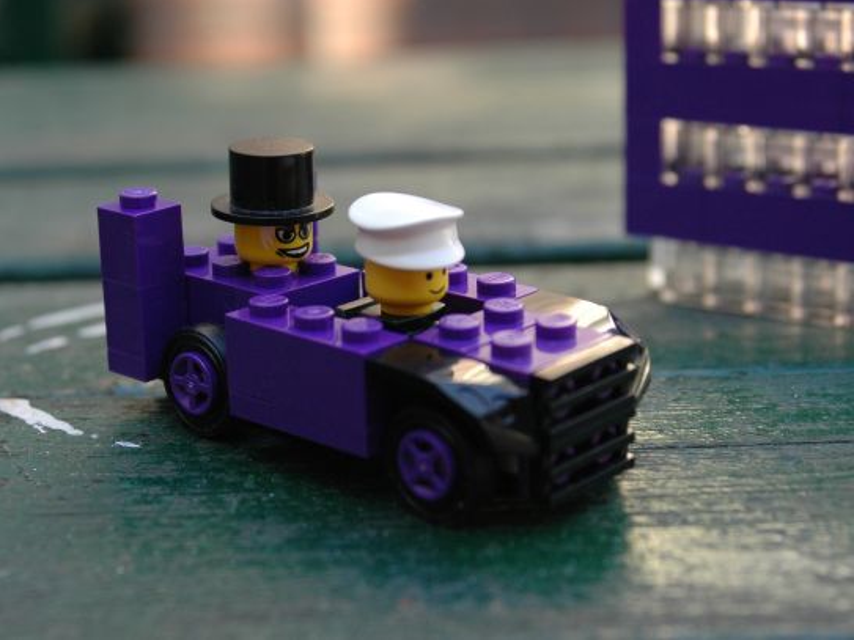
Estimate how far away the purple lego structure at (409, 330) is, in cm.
27.3
